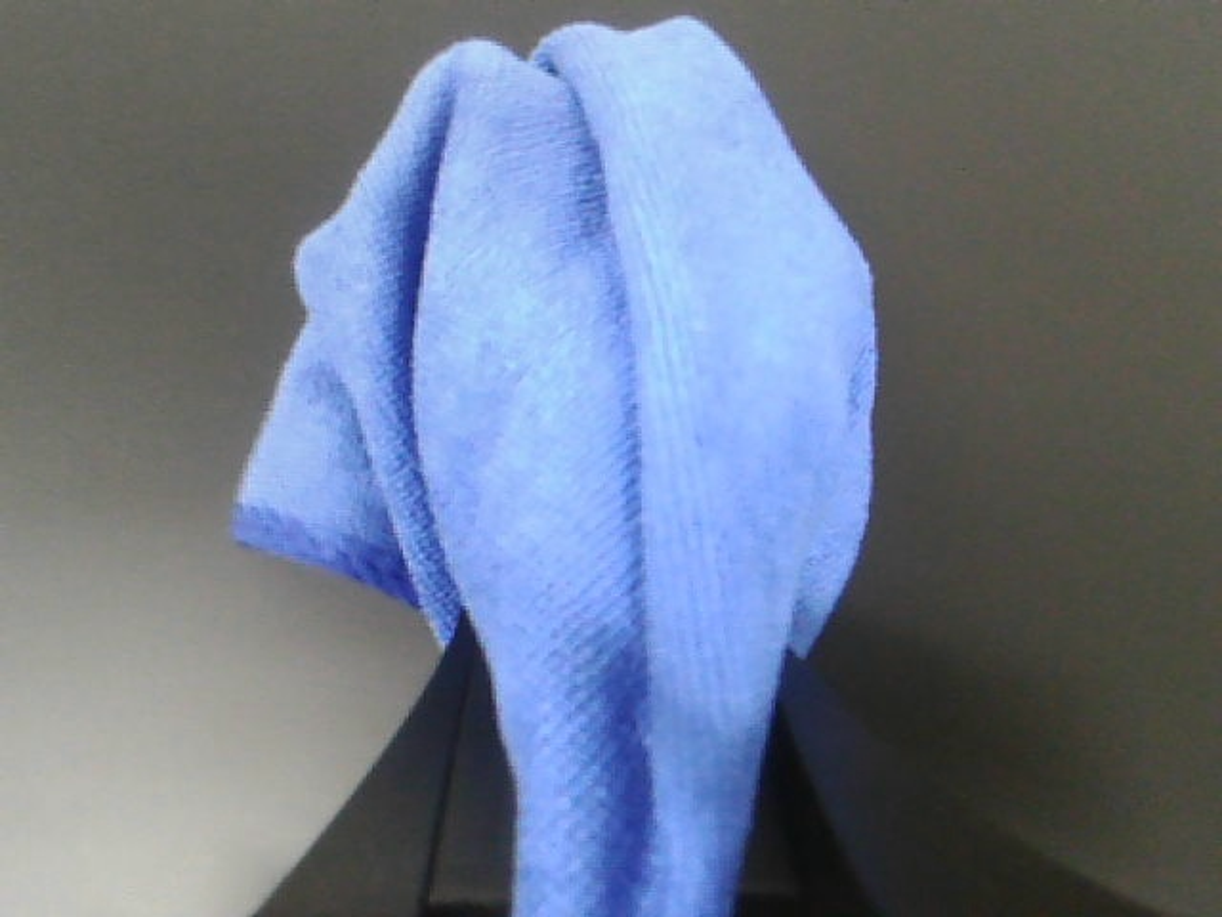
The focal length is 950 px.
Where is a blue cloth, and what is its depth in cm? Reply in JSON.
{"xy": [569, 411], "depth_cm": 9.7}
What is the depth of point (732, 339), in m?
0.102
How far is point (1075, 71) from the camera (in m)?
0.198
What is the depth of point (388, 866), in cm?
6.8
